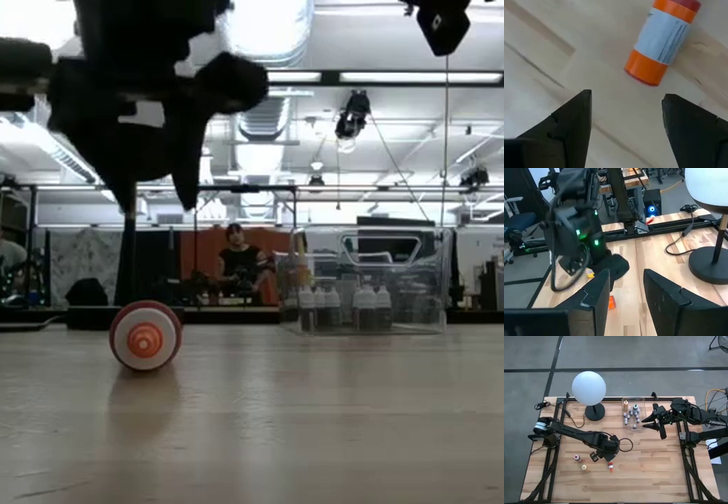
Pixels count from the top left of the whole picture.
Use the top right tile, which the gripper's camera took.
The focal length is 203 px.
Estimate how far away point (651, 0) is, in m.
0.184
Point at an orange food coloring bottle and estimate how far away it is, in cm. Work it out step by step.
Location: (665, 31)
Endpoints: (653, 5), (691, 23)
Apparent size = √((691 − 653)² + (23 − 5)²) = 42 px
Actual size ≈ 3.2 cm
Distance from the camera = focal length × actual size / apparent size = 203 × 3.2 / 42 = 15.5 cm
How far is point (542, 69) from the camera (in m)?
0.220
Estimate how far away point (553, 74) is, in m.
0.219
